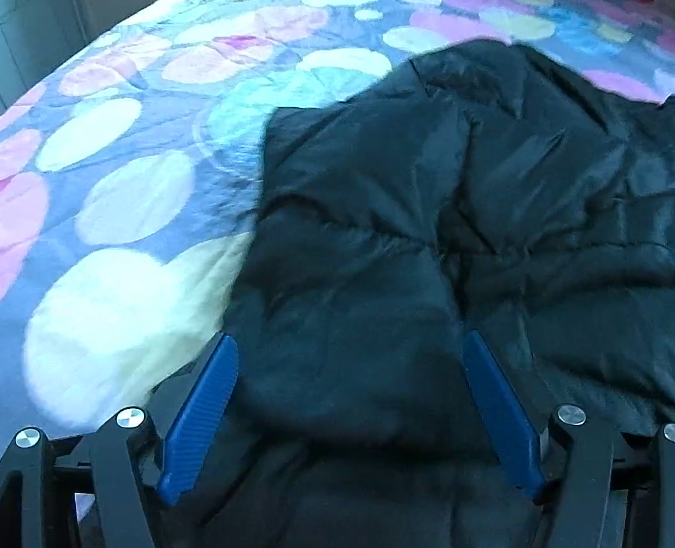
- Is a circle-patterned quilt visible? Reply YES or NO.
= YES
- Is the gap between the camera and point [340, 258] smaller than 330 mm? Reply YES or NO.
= YES
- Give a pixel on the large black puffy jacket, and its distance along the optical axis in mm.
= [507, 220], 143 mm
